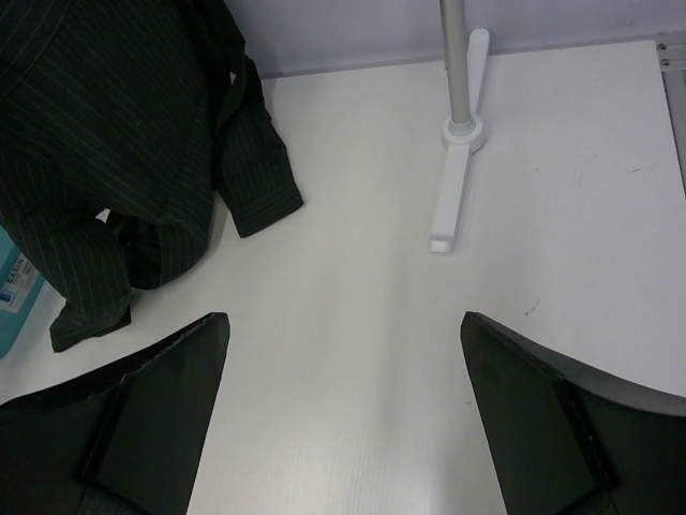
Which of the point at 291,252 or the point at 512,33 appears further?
the point at 512,33

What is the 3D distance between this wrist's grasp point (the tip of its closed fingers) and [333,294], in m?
0.400

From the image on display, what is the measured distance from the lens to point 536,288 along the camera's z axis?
488 millimetres

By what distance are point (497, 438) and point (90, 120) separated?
0.490 m

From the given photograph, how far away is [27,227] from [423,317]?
434 millimetres

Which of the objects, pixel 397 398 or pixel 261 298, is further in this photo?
pixel 261 298

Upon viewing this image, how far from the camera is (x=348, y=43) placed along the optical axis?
68.9cm

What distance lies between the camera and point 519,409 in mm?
98

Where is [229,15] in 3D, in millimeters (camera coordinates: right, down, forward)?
(-164, -344, 579)

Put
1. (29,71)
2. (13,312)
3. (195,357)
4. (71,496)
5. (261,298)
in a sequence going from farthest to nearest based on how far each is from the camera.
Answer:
(13,312)
(261,298)
(29,71)
(195,357)
(71,496)

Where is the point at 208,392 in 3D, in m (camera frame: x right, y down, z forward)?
(-0.042, 0.039, 0.126)

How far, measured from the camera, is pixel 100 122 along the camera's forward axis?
0.445 meters

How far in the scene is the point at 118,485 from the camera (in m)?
0.077

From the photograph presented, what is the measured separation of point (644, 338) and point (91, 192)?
2.057 ft

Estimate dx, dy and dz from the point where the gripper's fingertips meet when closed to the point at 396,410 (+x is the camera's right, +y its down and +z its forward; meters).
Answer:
(0.057, 0.148, 0.325)

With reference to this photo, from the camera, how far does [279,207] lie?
0.618 metres

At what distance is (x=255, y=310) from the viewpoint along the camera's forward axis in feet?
1.863

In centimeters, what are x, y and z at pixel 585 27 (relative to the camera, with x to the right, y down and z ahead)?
(34.8, -34.2, 60.5)

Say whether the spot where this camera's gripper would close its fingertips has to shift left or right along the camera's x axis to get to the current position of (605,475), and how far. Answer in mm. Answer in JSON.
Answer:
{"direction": "right", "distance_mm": 43}

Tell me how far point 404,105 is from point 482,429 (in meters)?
0.467

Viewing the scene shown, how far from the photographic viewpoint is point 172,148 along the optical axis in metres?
0.538

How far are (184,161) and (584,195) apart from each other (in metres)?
0.517

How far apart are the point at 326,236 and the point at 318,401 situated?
0.719 ft

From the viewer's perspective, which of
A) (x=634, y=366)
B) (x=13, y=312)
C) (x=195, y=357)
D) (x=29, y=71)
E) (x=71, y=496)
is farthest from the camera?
(x=13, y=312)

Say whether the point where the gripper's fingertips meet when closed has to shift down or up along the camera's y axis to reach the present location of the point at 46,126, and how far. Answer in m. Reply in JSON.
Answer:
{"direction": "up", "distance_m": 0.154}

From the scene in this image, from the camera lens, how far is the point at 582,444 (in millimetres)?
72

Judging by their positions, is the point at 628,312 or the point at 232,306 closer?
the point at 628,312
